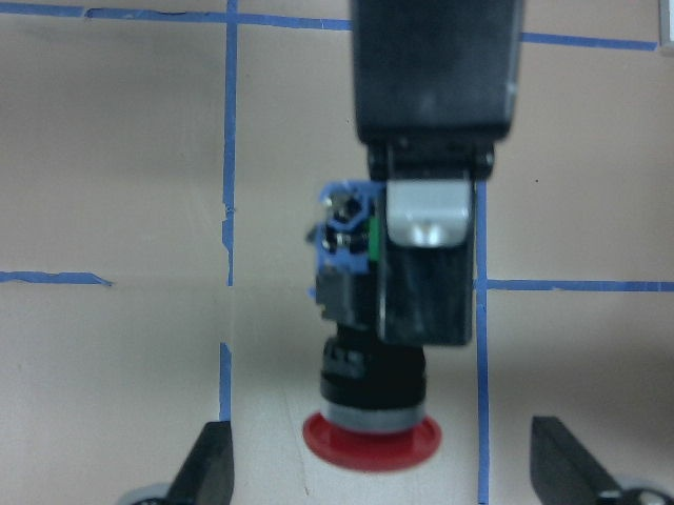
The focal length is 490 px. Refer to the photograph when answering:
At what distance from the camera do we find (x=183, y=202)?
1.478 feet

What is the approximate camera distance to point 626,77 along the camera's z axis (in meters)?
0.498

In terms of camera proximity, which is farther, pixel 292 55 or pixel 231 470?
pixel 292 55

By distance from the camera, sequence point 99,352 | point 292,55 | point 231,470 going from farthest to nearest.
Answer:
point 292,55 > point 99,352 > point 231,470

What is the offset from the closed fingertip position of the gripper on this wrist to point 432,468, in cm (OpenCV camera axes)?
(7.4, 14.7, 30.0)

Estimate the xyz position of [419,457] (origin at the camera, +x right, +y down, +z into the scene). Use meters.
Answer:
(0.038, 0.101, 0.240)

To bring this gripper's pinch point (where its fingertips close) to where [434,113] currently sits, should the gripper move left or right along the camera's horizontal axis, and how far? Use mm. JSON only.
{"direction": "right", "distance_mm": 20}

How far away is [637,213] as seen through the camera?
49.3 centimetres

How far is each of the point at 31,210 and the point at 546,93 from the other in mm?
503

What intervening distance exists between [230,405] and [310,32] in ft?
1.184

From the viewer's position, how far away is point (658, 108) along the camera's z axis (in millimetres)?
500

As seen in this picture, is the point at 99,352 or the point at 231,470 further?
the point at 99,352

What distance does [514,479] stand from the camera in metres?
0.468

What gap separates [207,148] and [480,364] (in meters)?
0.331

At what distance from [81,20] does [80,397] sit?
34.5 cm

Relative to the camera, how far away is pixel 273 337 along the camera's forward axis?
1.484ft

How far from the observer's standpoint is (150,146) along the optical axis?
0.450 metres

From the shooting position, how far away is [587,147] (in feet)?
1.610

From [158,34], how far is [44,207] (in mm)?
191

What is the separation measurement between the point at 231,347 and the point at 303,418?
0.094 meters

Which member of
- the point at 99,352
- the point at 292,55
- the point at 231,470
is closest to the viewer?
the point at 231,470

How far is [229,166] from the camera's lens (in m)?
0.456

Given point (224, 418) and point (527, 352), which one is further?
point (527, 352)

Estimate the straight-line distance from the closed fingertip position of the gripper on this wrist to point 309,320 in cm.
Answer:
29.8

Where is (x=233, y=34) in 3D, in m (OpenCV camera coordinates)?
(-0.103, -0.207, 0.462)

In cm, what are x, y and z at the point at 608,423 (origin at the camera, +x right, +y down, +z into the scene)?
(26.3, 17.0, 47.9)

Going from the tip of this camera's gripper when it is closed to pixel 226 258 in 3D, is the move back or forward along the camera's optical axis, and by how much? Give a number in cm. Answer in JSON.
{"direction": "forward", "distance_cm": 29.1}
